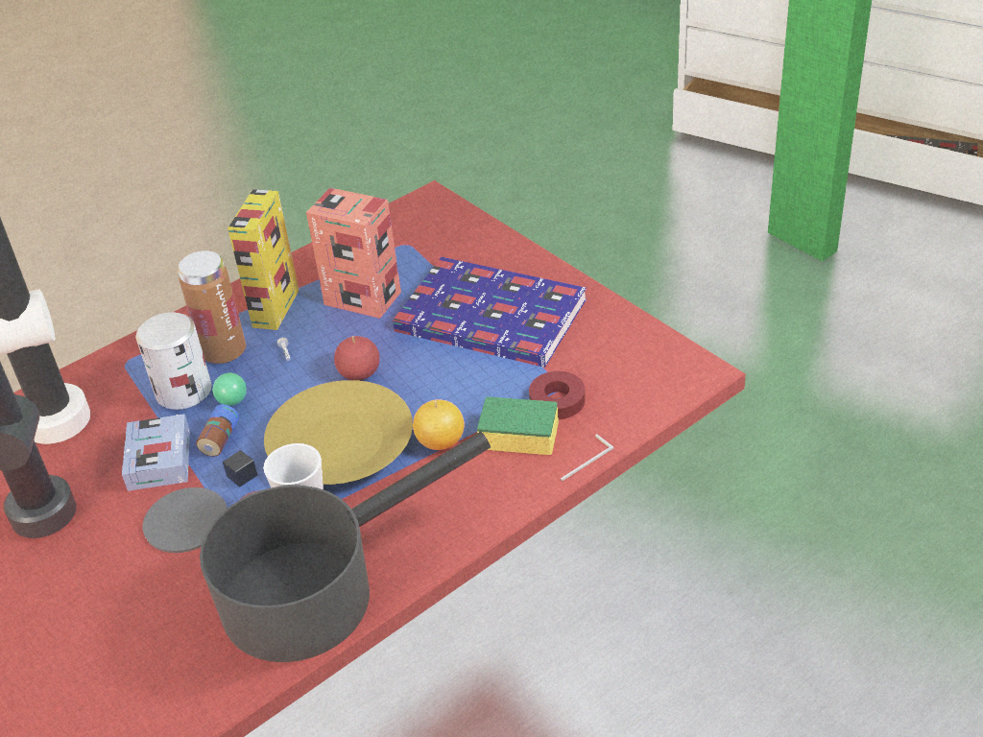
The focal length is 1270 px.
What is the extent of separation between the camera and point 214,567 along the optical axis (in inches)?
54.18

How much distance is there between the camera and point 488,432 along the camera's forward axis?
1536mm

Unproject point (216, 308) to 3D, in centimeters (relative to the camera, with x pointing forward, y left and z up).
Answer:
(165.2, 35.8, 7.8)

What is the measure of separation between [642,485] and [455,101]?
1.55 meters

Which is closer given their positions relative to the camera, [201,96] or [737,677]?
[737,677]

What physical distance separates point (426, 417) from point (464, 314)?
24.3cm

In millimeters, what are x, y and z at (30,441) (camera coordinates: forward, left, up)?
(1419, 516, -82)

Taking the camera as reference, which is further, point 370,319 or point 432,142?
point 432,142

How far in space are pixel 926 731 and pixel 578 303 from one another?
888 mm

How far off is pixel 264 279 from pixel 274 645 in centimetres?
56.6

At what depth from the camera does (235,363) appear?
67.59 inches

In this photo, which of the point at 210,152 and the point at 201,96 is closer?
the point at 210,152

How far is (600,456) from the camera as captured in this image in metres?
1.53

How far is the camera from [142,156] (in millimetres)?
3438

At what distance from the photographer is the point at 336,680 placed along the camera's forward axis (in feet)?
6.95

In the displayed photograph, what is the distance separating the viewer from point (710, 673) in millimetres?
2078

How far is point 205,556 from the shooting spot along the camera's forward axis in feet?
4.42
